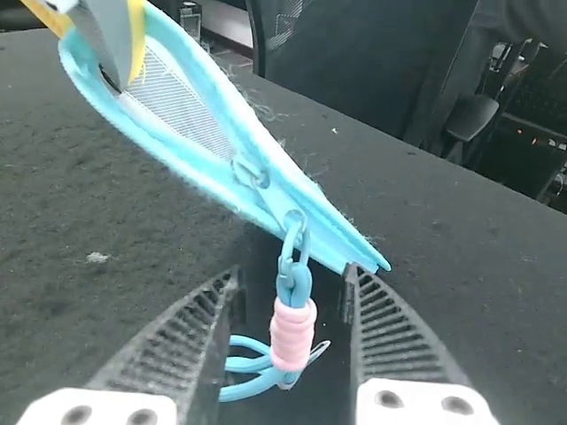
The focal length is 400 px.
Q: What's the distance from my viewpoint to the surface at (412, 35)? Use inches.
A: approximately 23.4in
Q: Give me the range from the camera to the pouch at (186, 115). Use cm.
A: approximately 19.1cm
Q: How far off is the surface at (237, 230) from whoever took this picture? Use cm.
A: approximately 29.6cm
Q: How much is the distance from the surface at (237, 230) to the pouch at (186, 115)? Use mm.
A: approximately 122mm
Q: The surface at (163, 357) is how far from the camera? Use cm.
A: approximately 9.0cm
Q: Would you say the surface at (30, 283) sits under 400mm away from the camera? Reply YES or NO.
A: YES
